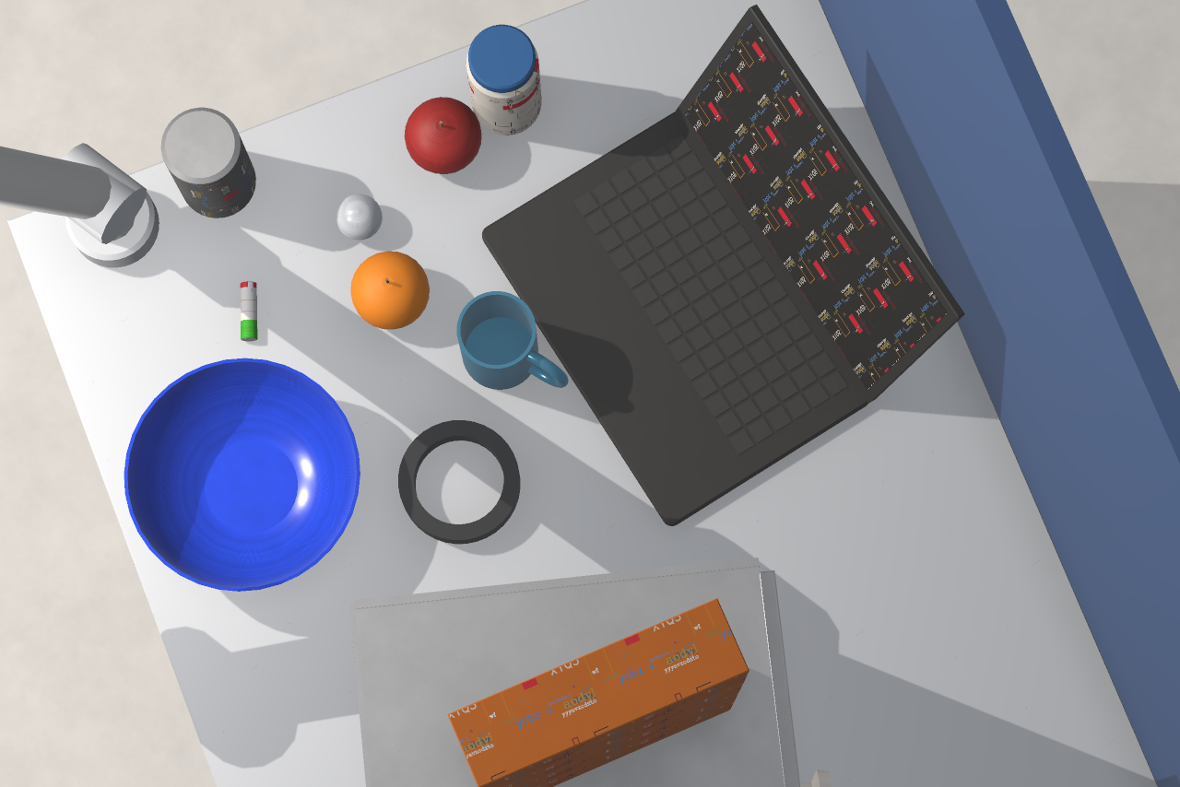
Q1. How far away does the battery at [248, 311] sit from the point where this was shot?
A1. 2.53 m.

Q2. Estimate depth: the mug at [502, 343].
A2. 2.53 m.

Q3. Estimate the camera's range to pixel [100, 28].
A3. 3.51 m.

Q4. What's the camera depth reading for the can at [208, 162]?
A4. 2.44 m.

Q5. Between pixel [1132, 491] and pixel [632, 336], what's closest to the camera?
A5. Pixel [1132, 491].

Q6. Could you work out the distance between pixel [477, 312] and the battery at [248, 311]?
A6. 0.20 m.

